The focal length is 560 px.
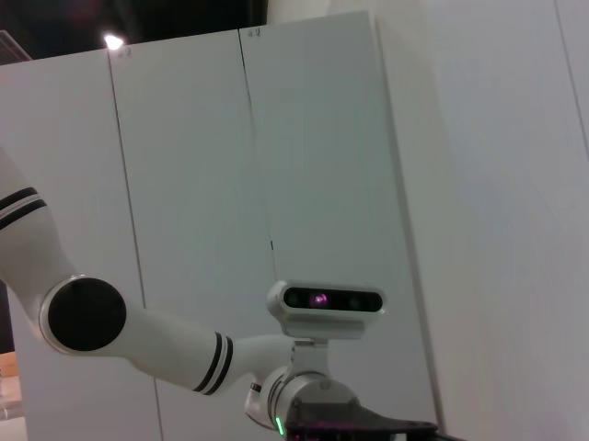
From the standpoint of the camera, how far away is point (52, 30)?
3.991 metres

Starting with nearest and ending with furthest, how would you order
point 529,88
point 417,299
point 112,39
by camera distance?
point 529,88 → point 417,299 → point 112,39

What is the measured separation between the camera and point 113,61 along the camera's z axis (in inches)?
57.24

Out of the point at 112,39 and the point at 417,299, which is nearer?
the point at 417,299

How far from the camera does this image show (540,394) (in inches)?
35.76

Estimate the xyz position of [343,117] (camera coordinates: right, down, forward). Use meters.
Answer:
(0.110, -0.272, 1.421)

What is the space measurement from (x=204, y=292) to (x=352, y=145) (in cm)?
53.4

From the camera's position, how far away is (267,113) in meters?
1.429

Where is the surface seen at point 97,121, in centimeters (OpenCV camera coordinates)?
(-52.6, -26.3, 145.1)

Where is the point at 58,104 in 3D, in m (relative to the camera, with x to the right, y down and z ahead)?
(-0.627, -0.309, 1.456)

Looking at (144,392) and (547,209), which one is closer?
(547,209)

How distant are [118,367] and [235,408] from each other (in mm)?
322

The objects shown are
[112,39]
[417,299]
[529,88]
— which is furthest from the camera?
[112,39]

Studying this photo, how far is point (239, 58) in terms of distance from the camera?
1437 millimetres

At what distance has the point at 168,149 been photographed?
1.437m

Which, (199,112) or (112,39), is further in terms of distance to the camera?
(112,39)

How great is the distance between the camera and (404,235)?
140.7 centimetres

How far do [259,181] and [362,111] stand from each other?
1.042 ft

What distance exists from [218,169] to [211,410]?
62.8 centimetres

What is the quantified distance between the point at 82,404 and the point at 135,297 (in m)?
0.317

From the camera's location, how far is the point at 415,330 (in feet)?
4.582

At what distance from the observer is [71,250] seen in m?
1.444

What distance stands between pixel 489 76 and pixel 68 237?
108.5cm
